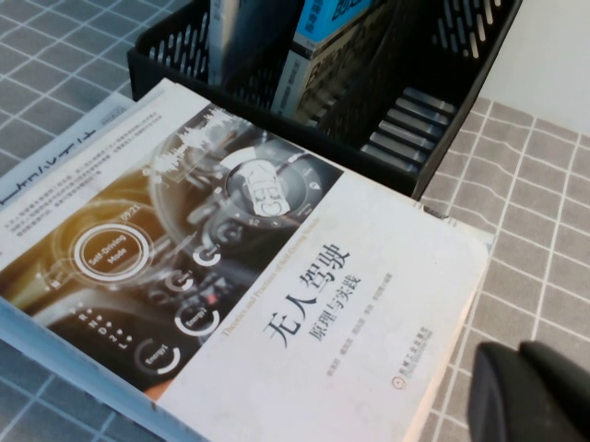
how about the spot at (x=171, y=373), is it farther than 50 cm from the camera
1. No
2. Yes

1. No

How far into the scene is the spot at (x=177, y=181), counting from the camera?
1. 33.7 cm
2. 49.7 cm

1. 33.7 cm

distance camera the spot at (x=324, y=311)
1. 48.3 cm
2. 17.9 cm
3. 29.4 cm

3. 29.4 cm

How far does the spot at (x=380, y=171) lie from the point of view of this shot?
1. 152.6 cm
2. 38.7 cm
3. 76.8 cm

2. 38.7 cm

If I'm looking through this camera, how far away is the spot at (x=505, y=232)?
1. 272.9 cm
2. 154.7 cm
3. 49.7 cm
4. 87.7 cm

3. 49.7 cm

